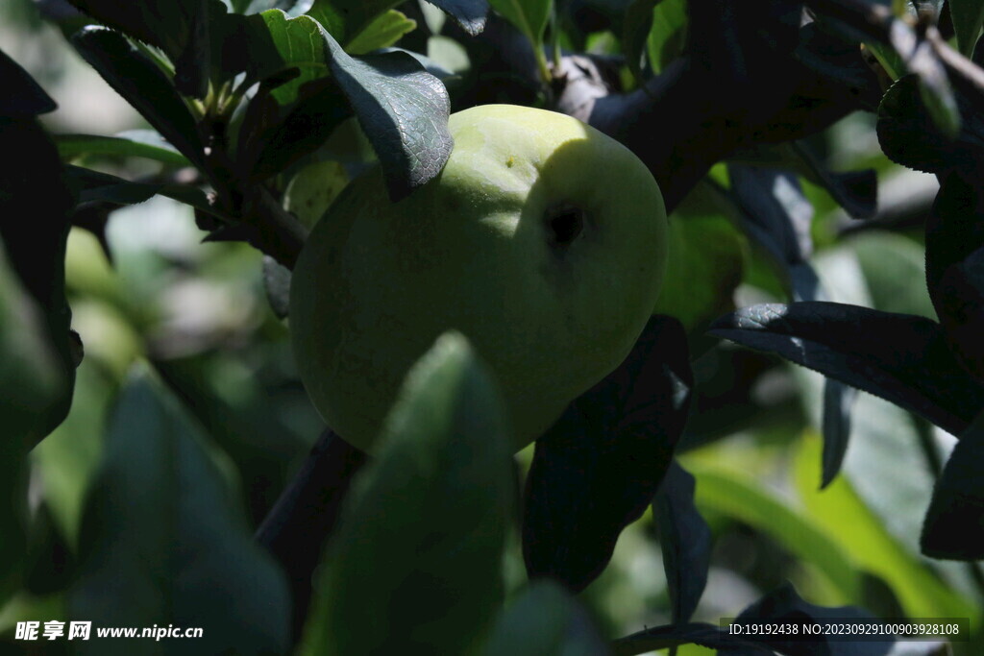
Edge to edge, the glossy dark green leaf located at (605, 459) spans 3 cm.
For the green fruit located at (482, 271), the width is 8 cm.
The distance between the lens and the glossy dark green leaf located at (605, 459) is 35 cm.
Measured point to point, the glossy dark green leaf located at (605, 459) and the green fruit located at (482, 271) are 6 cm apart.
